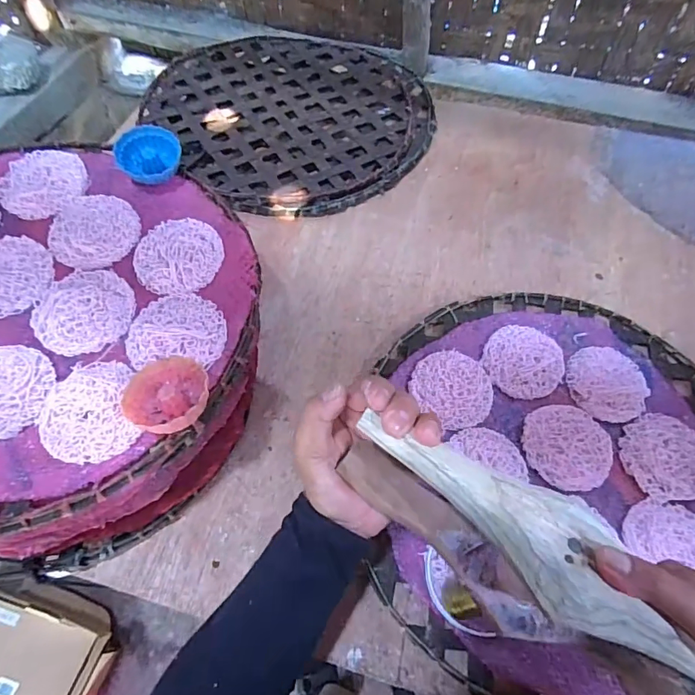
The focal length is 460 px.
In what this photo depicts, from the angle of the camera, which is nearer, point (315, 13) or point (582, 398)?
point (582, 398)

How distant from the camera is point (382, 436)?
0.273 meters

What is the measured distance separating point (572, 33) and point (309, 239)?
555 mm

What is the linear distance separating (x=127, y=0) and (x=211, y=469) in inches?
34.07

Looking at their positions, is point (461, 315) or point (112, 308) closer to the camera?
point (112, 308)

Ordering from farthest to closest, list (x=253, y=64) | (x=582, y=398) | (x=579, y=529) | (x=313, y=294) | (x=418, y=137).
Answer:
1. (x=253, y=64)
2. (x=418, y=137)
3. (x=313, y=294)
4. (x=582, y=398)
5. (x=579, y=529)

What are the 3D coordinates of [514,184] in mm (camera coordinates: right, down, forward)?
(219, -215, 600)

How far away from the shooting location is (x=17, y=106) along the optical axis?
2.499 ft

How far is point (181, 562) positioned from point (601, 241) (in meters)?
0.577

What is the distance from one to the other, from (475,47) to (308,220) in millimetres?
474

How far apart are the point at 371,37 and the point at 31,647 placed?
132.3 centimetres

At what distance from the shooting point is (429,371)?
1.509 ft

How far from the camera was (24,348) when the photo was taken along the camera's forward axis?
1.191ft

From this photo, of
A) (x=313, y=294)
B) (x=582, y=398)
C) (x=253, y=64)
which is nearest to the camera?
(x=582, y=398)

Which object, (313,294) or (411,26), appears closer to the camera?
(313,294)

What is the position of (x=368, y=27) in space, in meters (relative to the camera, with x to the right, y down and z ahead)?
(0.035, -0.544, 0.774)

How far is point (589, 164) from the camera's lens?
62.3 cm

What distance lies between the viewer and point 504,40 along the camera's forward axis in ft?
2.440

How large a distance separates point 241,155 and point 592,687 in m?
0.657

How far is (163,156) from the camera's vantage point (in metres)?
0.448

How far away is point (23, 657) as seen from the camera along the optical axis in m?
0.906

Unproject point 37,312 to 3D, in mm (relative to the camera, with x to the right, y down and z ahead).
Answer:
(-258, -29, 378)

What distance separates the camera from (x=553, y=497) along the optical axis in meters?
0.270
